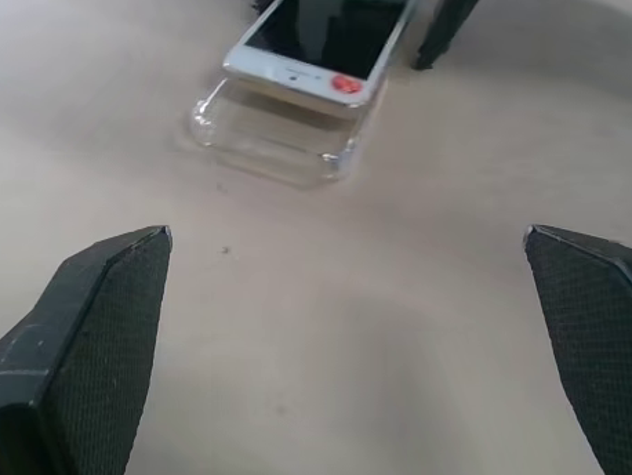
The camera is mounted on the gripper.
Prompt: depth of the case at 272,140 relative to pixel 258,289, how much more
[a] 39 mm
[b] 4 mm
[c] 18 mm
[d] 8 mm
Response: a

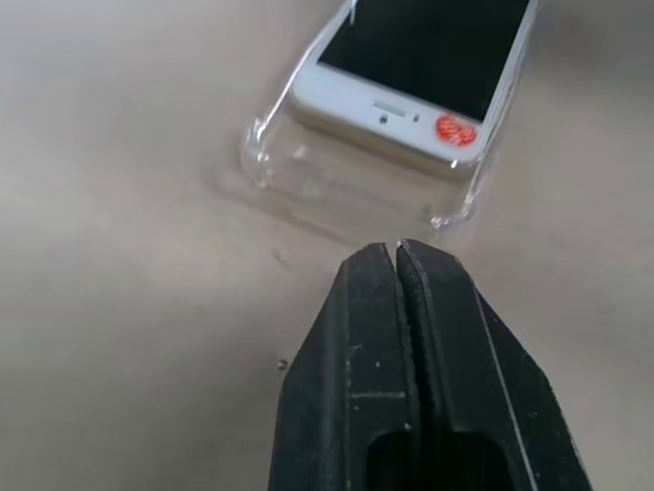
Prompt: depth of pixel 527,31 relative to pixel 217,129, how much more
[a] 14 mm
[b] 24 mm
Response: b

